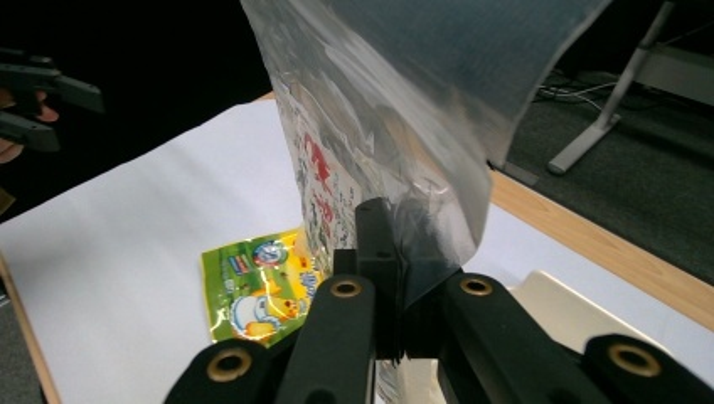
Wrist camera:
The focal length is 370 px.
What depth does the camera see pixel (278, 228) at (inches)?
19.1 inches
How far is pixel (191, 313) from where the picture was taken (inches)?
16.1 inches
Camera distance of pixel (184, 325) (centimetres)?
40.0 centimetres
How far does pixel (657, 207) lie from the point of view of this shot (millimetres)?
1312 millimetres
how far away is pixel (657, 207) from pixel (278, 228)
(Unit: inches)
57.1 inches
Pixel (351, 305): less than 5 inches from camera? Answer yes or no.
yes
